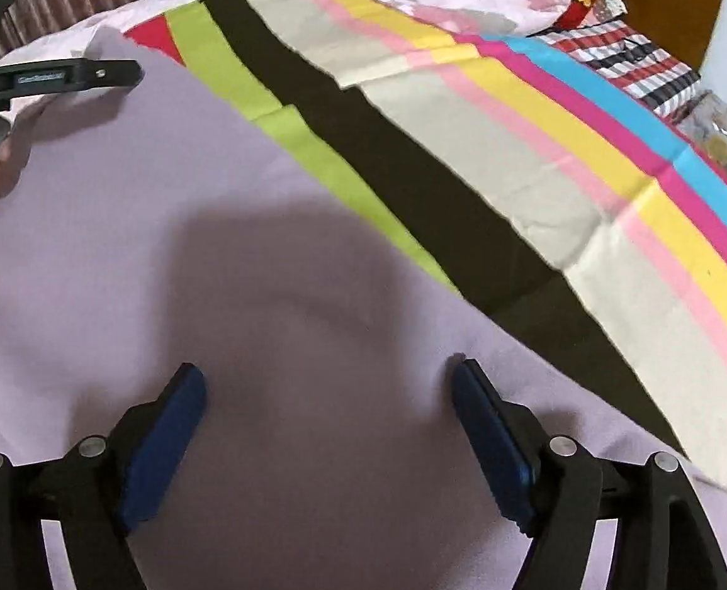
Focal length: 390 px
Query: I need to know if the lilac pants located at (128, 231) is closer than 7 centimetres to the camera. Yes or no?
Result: No
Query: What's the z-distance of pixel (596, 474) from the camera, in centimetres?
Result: Roughly 6.7 centimetres
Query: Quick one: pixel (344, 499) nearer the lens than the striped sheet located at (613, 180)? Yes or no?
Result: Yes
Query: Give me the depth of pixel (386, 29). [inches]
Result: Roughly 11.9 inches
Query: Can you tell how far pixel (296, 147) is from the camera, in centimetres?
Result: Roughly 21.0 centimetres
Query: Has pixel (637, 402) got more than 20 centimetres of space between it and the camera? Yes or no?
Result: No
